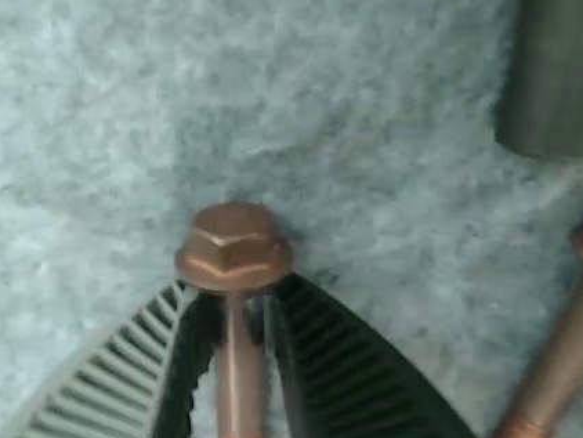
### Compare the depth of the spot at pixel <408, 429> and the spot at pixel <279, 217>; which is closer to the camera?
the spot at pixel <408, 429>

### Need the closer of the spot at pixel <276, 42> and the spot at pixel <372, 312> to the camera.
the spot at pixel <276, 42>

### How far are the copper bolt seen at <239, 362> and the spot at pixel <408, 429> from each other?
4.0 cm

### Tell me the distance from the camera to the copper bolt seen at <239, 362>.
11.6 cm

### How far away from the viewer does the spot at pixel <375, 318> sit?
12.3 cm

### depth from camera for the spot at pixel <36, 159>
10.7 cm

